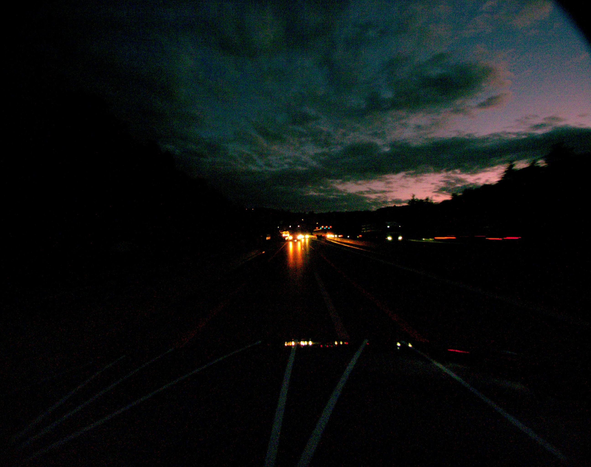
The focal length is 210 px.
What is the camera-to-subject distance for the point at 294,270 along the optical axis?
9.42m

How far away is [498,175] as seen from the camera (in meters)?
38.8

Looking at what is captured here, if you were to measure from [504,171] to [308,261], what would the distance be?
154 feet

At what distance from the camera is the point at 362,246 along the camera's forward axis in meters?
18.2

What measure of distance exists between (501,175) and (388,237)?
2334cm

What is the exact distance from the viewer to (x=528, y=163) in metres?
37.3

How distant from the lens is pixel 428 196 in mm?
73369

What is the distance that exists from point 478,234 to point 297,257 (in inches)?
1194

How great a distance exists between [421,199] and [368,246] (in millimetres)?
75469

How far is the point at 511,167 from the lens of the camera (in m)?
37.5

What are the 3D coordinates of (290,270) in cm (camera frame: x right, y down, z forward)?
(-29, 158, 946)

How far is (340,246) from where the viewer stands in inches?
943

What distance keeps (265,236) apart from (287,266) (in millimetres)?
53022

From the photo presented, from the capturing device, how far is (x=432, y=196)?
69741 mm

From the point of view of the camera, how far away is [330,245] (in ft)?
86.6

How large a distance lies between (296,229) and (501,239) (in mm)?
34027

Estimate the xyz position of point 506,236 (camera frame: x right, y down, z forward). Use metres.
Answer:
(25.98, 0.12, 25.71)

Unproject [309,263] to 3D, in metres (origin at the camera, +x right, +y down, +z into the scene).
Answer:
(0.69, 1.54, 11.49)
